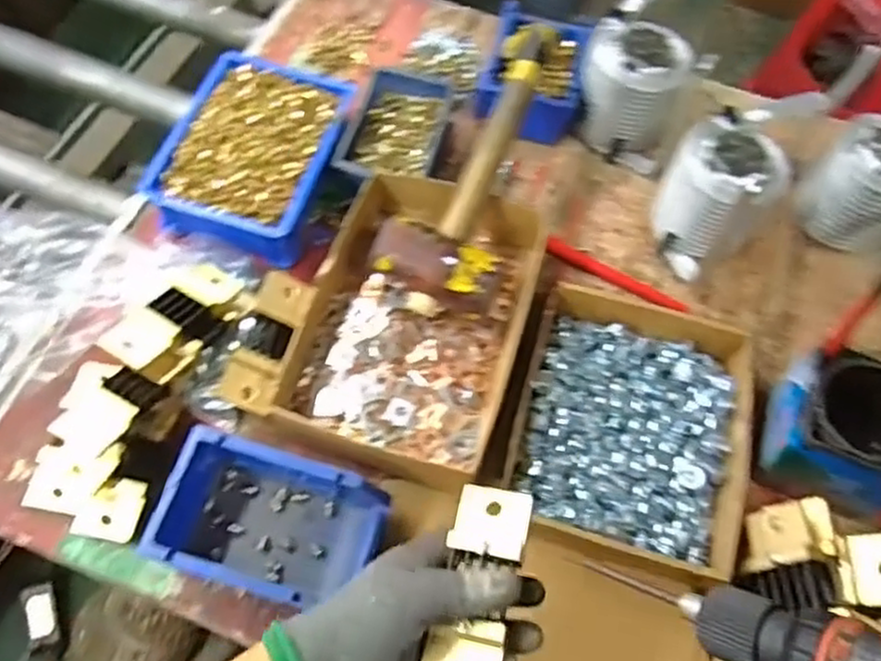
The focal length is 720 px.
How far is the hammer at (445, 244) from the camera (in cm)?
66.0
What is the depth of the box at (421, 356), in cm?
65.1
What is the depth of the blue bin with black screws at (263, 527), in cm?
55.6
